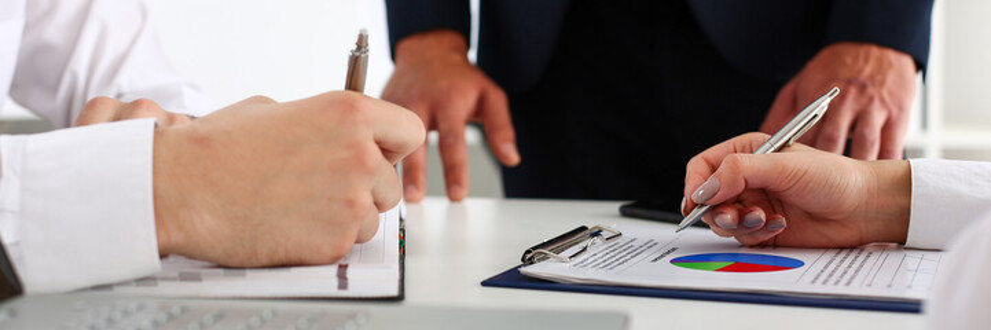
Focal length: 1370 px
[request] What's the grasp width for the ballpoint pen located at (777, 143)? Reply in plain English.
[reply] Looks like 1.2 cm.
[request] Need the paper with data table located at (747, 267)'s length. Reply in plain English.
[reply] That's around 26.0 cm.
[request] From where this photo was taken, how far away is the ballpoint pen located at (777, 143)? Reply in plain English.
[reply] About 96.3 cm from the camera.
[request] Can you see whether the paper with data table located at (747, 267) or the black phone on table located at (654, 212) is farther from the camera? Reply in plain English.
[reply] The black phone on table is farther.
